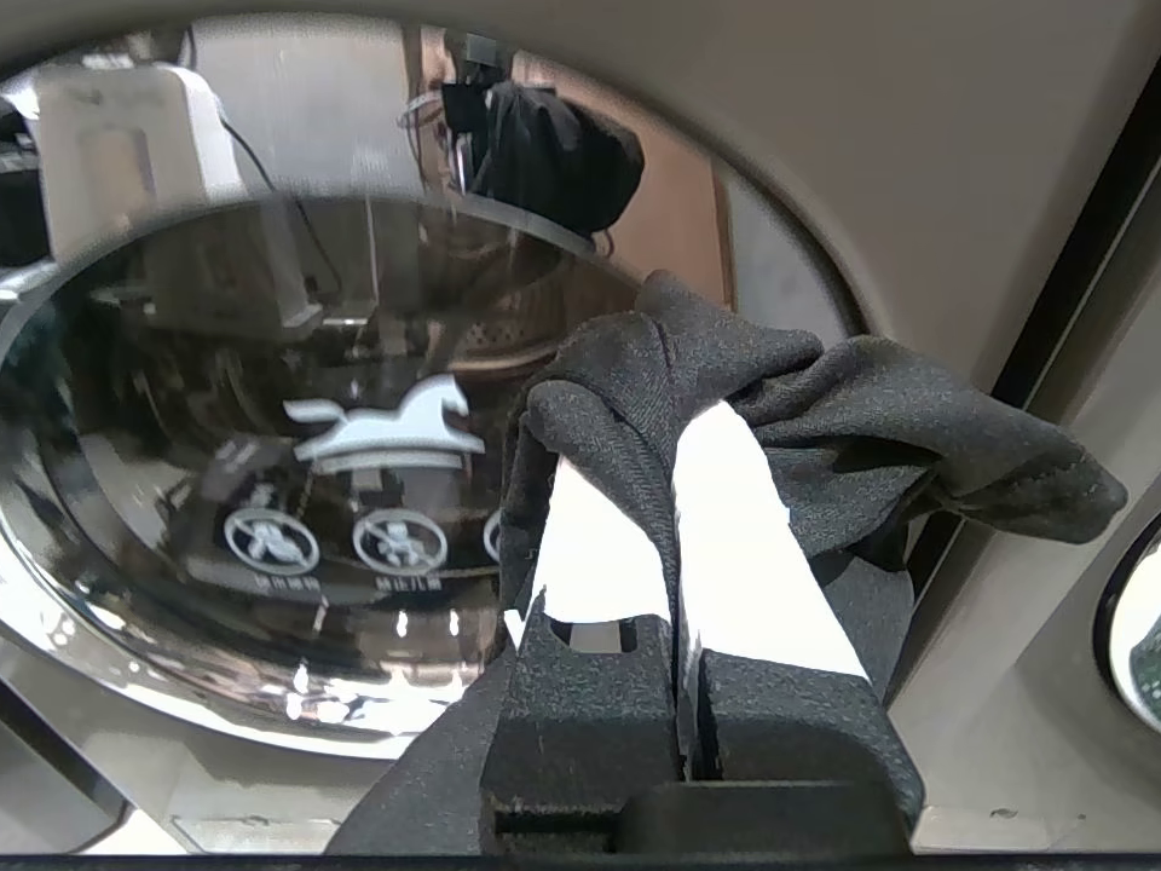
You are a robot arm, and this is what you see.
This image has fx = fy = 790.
is the black cloth near x=559, y=167 thinner than 100mm across
Write 1 for yes and 0 for no.
Answer:
1
Tell me the distance from the viewpoint to the black cloth near x=559, y=167. (in mm) Number only.
Answer:
301
